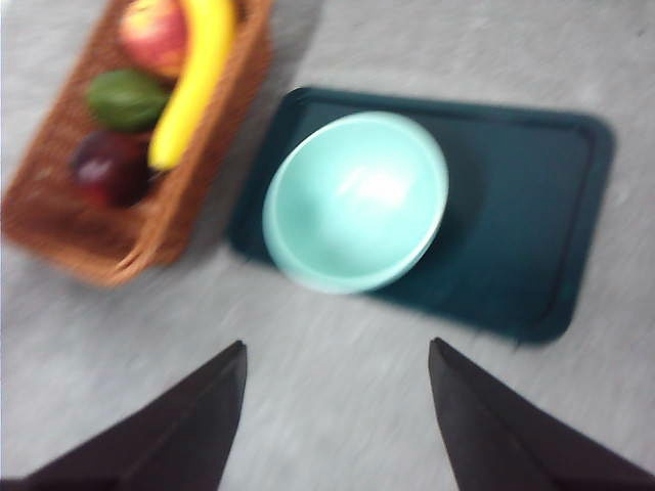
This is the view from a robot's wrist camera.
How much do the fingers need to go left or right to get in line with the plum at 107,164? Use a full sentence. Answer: Centering the tool tip on the plum at 107,164 calls for a sideways translation of 19.3 cm left.
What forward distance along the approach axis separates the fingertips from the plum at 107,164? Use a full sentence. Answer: The along-axis distance from the fingertips to the plum at 107,164 works out to 28.8 cm.
